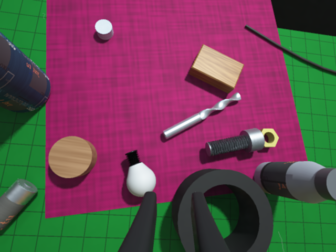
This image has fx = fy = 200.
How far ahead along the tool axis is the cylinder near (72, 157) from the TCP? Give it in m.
In the gripper's forward direction, the gap from the tips to the cylinder near (72, 157) measures 0.112 m.
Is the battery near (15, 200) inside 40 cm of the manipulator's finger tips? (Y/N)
Y
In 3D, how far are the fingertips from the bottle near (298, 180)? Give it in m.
The separation between the fingertips and the bottle near (298, 180) measures 0.159 m.
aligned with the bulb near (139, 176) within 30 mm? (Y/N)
N
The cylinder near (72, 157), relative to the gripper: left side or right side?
Relative to the gripper, the cylinder near (72, 157) is on the left.
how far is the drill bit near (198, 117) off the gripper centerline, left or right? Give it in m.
With respect to the gripper tips, the lateral displacement of the drill bit near (198, 117) is 0.034 m to the right.
